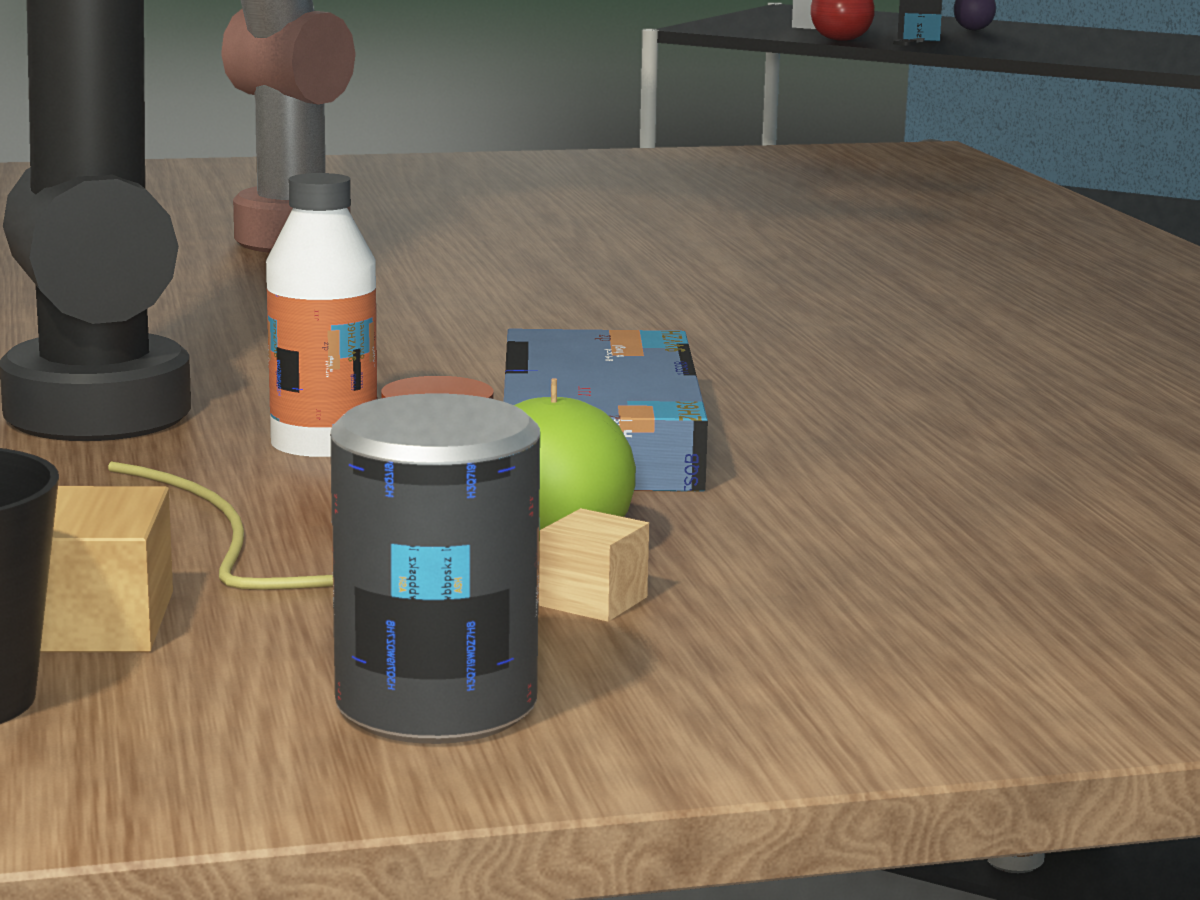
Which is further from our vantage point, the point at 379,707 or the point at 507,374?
the point at 507,374

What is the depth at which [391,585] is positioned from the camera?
772mm

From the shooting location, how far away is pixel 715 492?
1.07 metres

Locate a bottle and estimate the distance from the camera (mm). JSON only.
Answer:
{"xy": [319, 316], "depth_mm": 1086}

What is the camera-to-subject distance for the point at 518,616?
0.79 metres

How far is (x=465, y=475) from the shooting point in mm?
760

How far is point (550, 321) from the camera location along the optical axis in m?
1.38

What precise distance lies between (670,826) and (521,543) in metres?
0.11

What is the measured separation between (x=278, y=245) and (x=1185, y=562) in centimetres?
45.4

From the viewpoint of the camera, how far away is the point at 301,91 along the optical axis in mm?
1511

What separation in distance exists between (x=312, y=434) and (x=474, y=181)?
29.23 inches

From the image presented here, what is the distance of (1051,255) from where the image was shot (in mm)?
1588

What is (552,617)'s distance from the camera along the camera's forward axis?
909mm

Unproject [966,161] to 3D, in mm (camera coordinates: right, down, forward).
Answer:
(319, -251, 1949)

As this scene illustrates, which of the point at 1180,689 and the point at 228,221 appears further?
the point at 228,221

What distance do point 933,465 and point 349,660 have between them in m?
0.41

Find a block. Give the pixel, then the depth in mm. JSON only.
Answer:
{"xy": [593, 564], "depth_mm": 902}

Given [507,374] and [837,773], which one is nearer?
[837,773]

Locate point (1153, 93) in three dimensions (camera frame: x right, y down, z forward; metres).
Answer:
(1.178, -0.758, 4.760)
